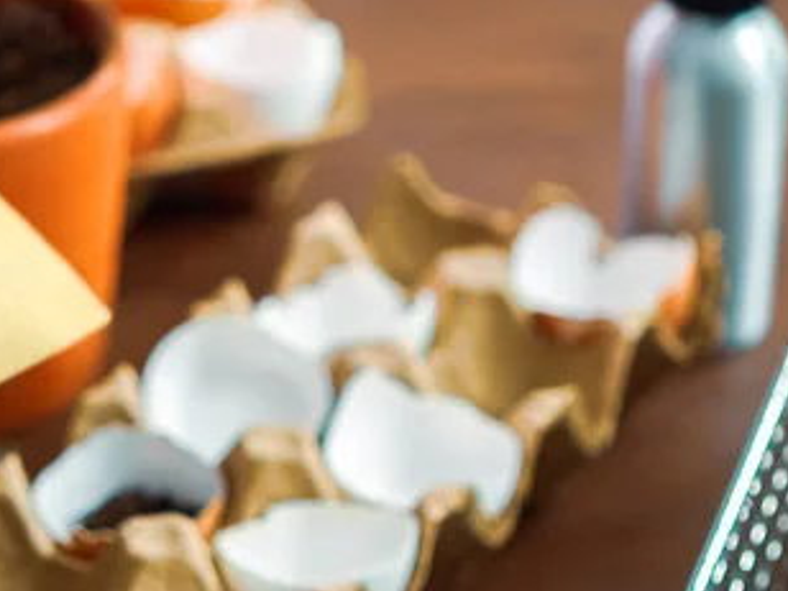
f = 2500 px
true distance the spray bottle at pixel column 712, row 93 to the white eggshell half at pixel column 418, row 446:
11.9 centimetres
the white eggshell half at pixel column 418, row 446 span:
4.6 centimetres
